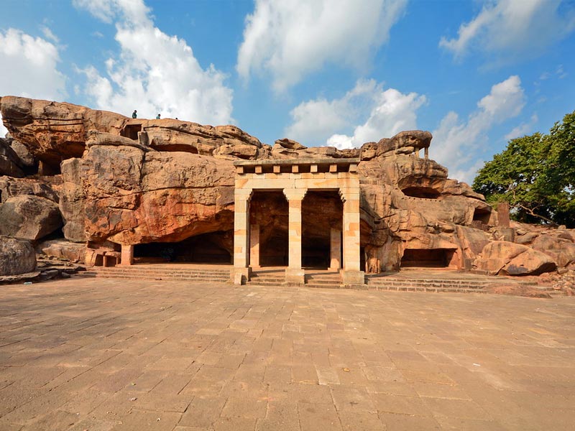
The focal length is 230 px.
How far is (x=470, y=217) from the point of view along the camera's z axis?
18.6 meters

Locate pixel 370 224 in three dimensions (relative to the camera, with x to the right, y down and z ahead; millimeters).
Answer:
(5448, 590, 15234)

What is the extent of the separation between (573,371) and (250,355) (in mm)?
5554

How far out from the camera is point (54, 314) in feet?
20.4

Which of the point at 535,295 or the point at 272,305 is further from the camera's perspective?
the point at 535,295

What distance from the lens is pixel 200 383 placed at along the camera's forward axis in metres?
3.32

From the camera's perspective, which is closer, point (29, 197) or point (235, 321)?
point (235, 321)

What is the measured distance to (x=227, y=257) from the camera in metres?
22.1

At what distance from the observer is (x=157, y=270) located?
14.3 meters

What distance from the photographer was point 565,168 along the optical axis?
71.4 ft

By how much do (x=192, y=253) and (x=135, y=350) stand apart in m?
19.1

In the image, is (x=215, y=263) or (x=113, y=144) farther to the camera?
(x=215, y=263)

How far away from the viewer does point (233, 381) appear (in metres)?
3.38

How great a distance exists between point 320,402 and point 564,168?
3248 centimetres

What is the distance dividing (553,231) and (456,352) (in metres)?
21.4

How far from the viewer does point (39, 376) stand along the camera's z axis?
3.37 metres

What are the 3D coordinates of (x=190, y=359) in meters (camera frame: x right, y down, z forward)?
(-1.67, 2.47, 3.98)

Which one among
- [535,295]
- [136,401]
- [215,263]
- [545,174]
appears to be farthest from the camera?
[545,174]

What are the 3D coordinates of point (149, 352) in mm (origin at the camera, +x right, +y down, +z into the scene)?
(-2492, 2479, 4203)

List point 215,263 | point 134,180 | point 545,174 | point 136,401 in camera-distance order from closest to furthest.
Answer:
point 136,401 < point 134,180 < point 215,263 < point 545,174

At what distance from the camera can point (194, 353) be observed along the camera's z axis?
419 centimetres

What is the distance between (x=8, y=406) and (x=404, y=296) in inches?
438

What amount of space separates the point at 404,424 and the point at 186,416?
2.44 meters
